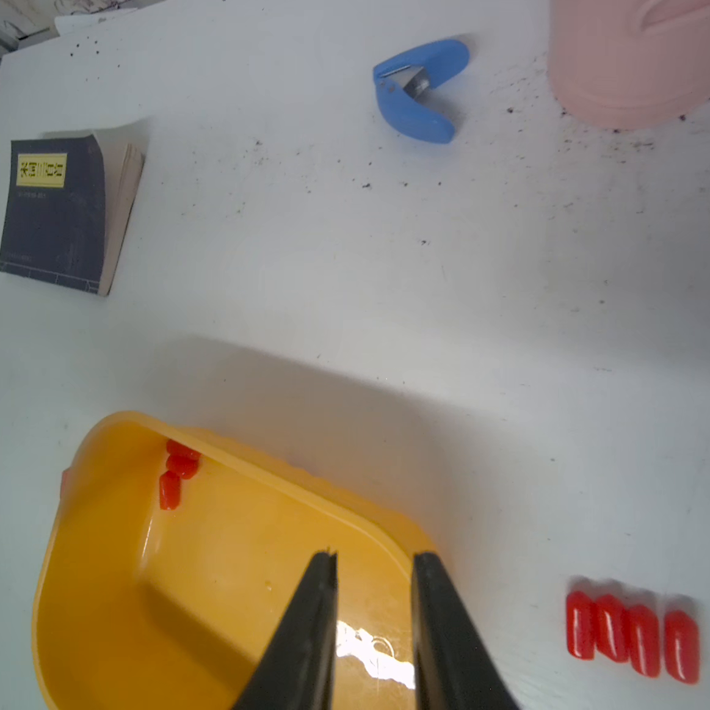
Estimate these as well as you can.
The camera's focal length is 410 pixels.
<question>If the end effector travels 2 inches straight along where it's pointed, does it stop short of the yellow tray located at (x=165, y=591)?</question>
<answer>yep</answer>
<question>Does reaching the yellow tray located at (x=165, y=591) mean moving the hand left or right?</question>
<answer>left</answer>
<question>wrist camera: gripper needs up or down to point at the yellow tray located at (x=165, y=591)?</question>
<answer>down</answer>
